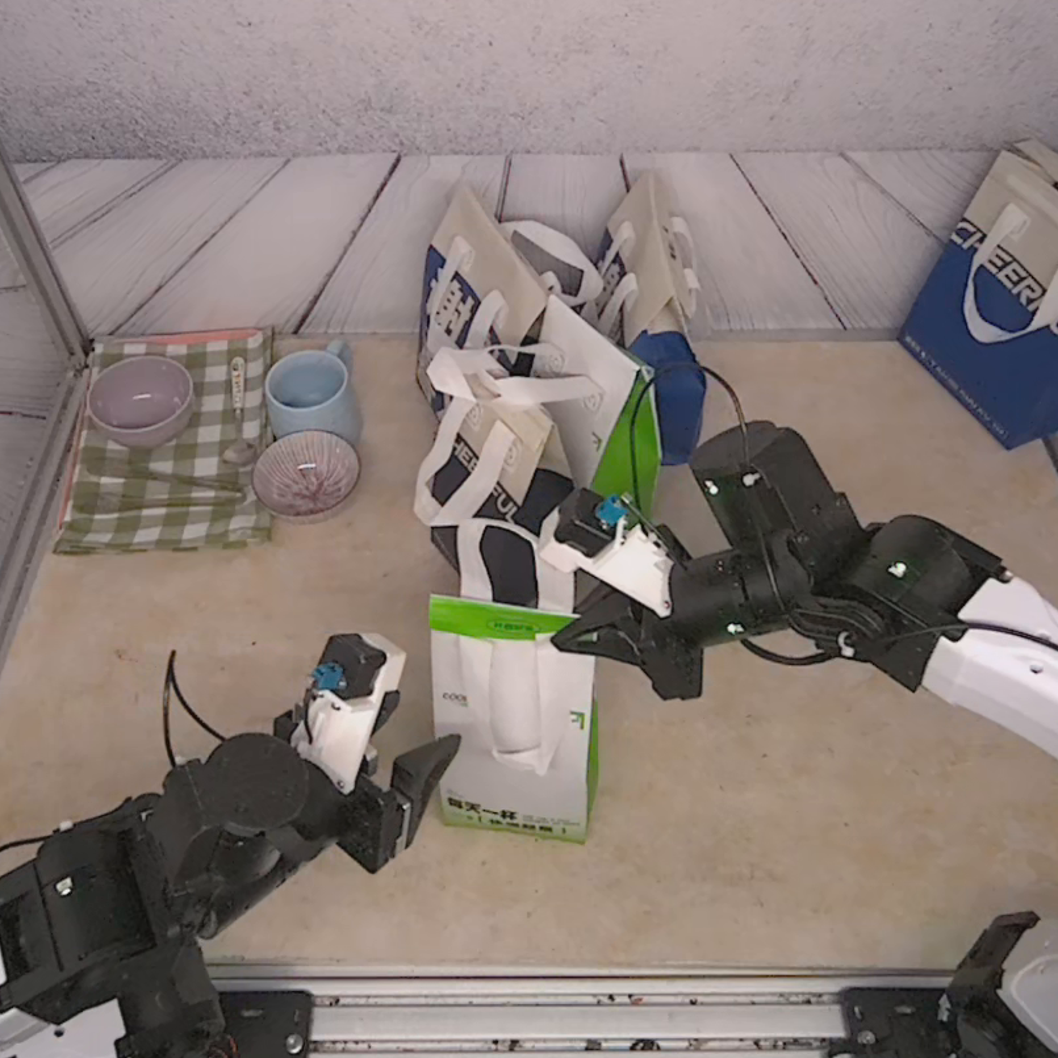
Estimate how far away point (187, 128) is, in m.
1.054
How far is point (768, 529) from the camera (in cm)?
57.8
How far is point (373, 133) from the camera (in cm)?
106.1
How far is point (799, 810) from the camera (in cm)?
86.3
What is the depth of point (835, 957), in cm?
79.2
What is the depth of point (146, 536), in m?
1.031
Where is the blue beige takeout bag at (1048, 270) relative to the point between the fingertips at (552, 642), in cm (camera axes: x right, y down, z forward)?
51.5, -30.5, 29.5
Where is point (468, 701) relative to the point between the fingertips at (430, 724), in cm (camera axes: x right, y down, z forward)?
2.7, -1.7, 0.0
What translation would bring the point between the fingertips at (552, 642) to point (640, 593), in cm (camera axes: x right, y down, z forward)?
5.0, -4.9, -8.0
